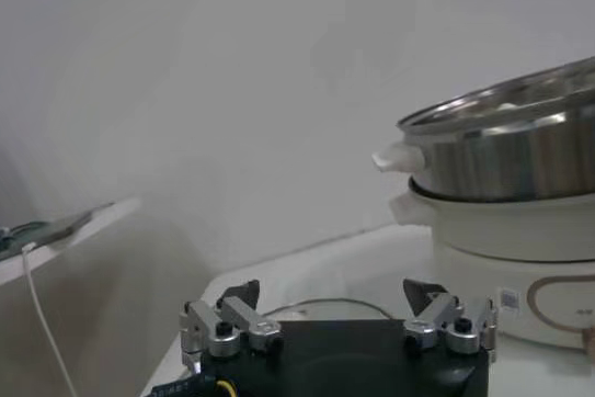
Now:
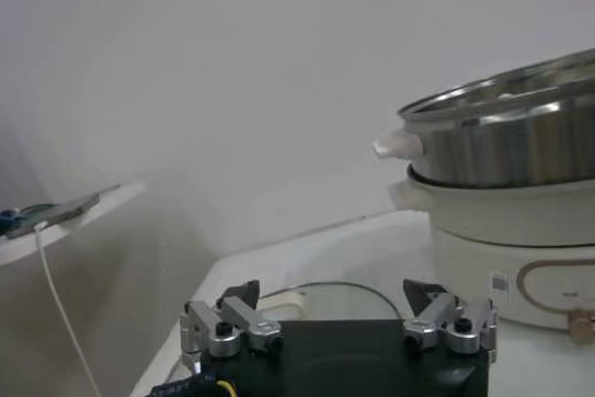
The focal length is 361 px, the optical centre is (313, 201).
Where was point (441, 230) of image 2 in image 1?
[445, 245]
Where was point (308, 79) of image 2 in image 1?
[304, 92]
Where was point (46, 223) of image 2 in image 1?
[34, 244]
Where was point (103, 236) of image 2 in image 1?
[97, 254]
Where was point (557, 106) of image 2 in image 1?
[562, 117]
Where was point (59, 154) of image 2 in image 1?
[52, 171]
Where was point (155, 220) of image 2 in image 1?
[150, 238]
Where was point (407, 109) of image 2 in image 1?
[406, 120]
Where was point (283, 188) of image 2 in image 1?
[280, 202]
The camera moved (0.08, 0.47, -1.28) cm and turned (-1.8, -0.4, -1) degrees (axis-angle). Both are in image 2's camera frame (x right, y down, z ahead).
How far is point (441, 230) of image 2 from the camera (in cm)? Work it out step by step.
Same point in image 1: (445, 245)
Lens distortion: small
With the camera's turn undone = (445, 245) rotated by (1.8, 0.4, 1) degrees = (447, 236)
Disparity in x = 447 - 441 = 6 px, too small to triangulate
Estimated depth: about 39.0 cm
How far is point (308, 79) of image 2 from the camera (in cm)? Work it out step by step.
Same point in image 1: (304, 92)
Lens distortion: small
With the camera's turn undone = (304, 92) rotated by (1.8, 0.4, 1) degrees = (308, 79)
Disparity in x = 308 - 308 = 0 px, too small to triangulate
Estimated depth: about 68.3 cm
